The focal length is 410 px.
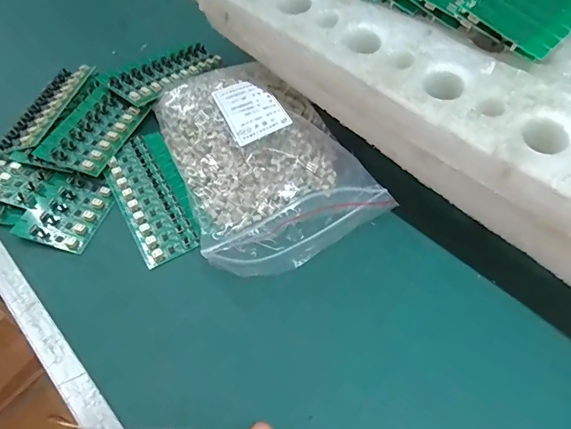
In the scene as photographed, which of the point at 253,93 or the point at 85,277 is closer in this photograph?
the point at 85,277

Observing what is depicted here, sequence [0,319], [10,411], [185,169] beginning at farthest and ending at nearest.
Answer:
1. [10,411]
2. [0,319]
3. [185,169]

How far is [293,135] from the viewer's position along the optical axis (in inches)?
15.53

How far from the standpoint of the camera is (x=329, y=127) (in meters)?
0.40

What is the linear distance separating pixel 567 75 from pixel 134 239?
33.5 centimetres

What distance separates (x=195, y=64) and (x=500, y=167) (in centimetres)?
35.9

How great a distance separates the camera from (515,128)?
25.1 centimetres

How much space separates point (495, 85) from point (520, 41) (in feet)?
0.10

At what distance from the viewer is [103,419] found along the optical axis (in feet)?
0.86

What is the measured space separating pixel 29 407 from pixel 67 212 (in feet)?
3.08

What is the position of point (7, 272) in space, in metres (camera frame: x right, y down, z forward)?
(-0.217, 0.046, 0.323)

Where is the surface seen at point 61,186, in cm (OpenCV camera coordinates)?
(-20.3, -2.5, 37.5)

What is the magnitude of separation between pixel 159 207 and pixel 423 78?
235 millimetres

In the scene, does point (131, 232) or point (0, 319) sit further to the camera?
point (0, 319)

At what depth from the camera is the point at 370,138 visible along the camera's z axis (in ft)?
1.09

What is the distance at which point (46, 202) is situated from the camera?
1.198ft

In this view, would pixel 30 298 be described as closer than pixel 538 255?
No

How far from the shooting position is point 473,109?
0.26 metres

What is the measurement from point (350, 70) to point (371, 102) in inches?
1.05

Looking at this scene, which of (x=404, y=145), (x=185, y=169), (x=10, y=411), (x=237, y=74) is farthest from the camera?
(x=10, y=411)

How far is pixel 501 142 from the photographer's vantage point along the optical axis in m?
0.25

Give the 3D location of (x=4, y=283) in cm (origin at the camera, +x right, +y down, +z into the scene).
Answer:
(-21.6, 5.3, 31.9)

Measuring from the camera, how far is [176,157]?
393 millimetres
